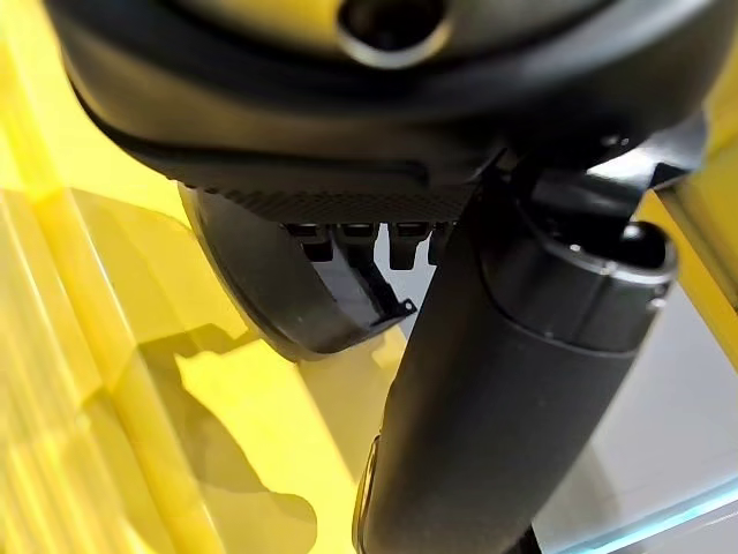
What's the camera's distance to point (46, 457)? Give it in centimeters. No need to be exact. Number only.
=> 8
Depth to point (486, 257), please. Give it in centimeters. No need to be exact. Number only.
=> 6
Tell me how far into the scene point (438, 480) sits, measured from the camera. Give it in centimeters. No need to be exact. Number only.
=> 7
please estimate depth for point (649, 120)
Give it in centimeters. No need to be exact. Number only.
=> 5
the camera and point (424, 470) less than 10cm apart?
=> Yep
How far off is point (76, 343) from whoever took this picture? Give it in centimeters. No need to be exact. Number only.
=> 9
